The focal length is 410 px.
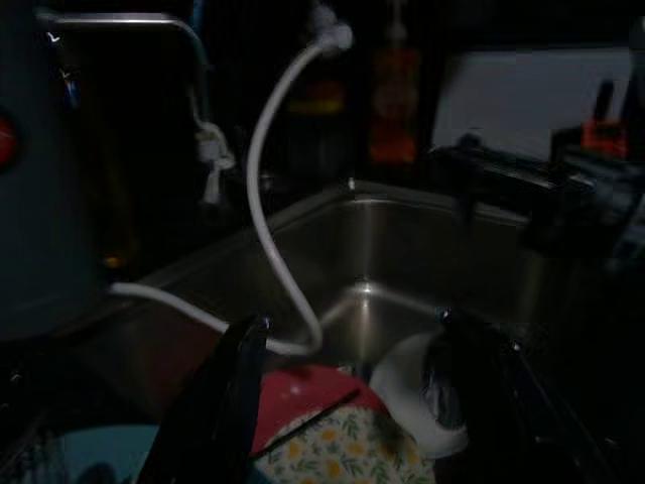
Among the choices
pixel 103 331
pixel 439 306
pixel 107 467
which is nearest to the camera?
pixel 107 467

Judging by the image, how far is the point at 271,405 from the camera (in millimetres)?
501

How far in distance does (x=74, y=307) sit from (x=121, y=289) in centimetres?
6.1

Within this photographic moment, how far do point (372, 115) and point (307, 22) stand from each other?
0.777 ft

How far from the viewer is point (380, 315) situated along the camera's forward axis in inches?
27.31

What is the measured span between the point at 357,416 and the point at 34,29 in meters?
0.48

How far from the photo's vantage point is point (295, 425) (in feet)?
1.57

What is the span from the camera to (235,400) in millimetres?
79

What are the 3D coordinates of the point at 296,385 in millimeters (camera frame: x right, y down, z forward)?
(-38, 184, 527)

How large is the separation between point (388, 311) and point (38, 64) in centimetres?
57.0

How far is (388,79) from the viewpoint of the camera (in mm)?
687

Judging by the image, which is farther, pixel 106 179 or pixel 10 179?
pixel 106 179

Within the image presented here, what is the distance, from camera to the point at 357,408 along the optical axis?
501 millimetres

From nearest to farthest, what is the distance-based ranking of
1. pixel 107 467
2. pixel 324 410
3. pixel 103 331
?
pixel 107 467
pixel 103 331
pixel 324 410

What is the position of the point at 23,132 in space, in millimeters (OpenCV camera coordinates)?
(-204, -74, 274)

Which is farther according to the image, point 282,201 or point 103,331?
point 282,201

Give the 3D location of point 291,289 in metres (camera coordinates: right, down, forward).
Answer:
(-0.032, 0.044, 0.383)

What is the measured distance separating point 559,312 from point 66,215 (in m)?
0.57

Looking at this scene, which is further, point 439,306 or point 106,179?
point 439,306

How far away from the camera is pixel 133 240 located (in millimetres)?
442

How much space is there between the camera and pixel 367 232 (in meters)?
0.69

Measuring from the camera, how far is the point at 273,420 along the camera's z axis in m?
0.48

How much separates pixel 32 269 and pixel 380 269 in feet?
1.69
